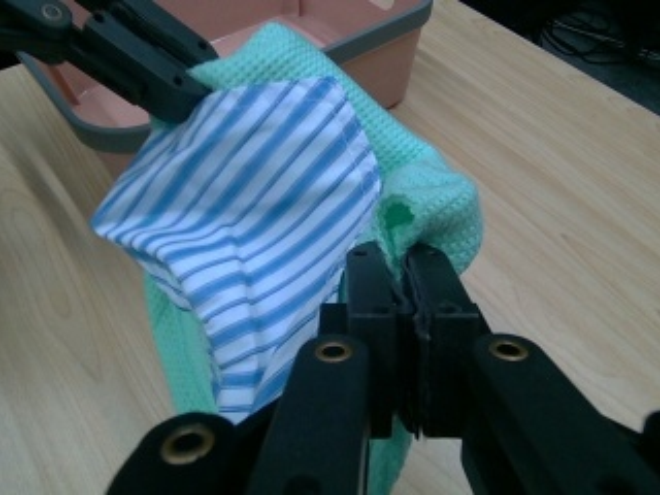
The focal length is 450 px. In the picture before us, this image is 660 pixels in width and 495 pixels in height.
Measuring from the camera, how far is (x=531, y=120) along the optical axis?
0.382m

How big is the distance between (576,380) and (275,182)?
220 millimetres

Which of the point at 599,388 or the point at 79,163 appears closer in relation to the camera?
the point at 599,388

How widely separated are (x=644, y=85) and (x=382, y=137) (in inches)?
70.31

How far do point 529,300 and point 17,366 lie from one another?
30.9 centimetres

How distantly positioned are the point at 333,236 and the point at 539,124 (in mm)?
320

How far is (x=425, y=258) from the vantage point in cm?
9.7

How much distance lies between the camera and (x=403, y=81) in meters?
0.369

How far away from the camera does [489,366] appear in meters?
0.064

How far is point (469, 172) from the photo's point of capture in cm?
34.7

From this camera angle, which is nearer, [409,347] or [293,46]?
[409,347]

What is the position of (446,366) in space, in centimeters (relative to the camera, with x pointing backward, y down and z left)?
(-7.4, 2.0, -2.0)

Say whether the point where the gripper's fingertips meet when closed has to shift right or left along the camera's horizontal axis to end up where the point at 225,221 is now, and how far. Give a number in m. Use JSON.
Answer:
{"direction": "left", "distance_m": 0.049}

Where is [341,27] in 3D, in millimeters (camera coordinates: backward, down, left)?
(-432, -213, -12)

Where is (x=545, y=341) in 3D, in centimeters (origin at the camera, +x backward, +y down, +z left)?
(-26.8, 5.8, -13.3)

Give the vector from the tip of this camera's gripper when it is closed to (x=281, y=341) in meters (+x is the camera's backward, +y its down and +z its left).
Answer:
(-0.012, 0.019, 0.028)

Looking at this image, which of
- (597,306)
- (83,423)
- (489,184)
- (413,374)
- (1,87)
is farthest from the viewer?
(1,87)

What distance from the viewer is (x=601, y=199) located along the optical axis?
332 mm

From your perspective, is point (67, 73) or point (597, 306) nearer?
point (597, 306)

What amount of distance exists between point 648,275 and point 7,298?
1.372 ft

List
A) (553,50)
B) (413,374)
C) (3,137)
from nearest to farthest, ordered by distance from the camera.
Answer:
(413,374), (3,137), (553,50)

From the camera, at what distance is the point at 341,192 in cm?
13.5

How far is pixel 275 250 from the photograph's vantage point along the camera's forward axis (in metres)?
0.143

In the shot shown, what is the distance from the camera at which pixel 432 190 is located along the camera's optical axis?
4.50 inches

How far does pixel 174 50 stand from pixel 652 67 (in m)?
1.930

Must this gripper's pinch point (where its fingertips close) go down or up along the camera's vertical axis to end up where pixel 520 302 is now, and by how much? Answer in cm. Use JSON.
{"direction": "down", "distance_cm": 2.9}

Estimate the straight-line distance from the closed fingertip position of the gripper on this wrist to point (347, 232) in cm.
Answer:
2.9
